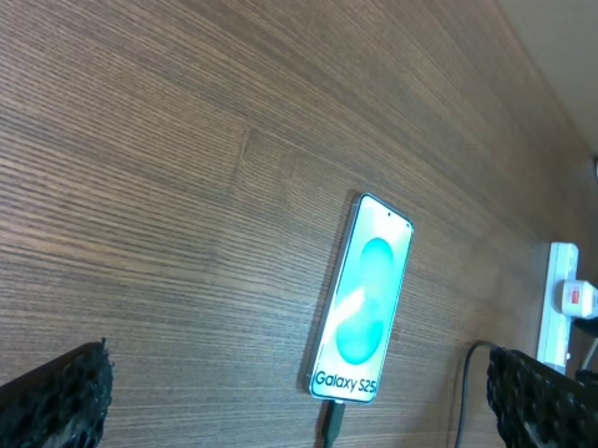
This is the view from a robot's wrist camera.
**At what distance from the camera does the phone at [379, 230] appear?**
12.1 in

